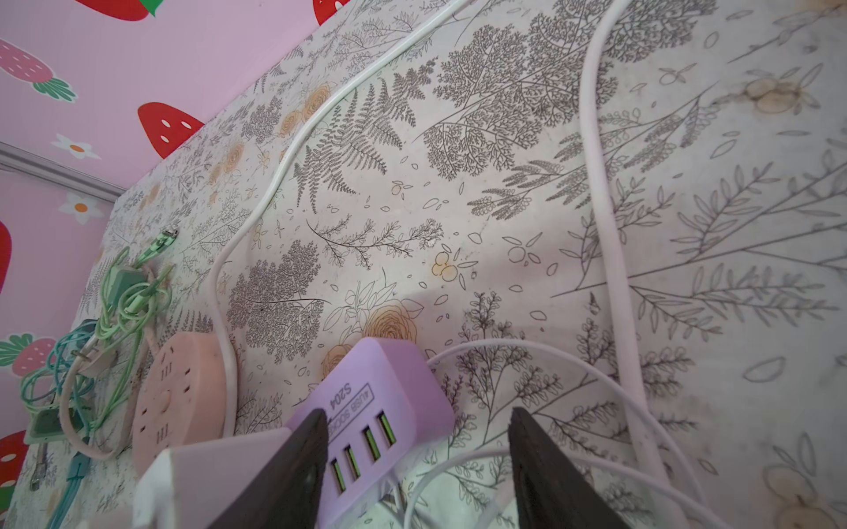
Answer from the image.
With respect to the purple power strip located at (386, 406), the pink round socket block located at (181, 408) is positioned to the left in the frame.
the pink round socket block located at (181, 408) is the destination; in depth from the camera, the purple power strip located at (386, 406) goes farther
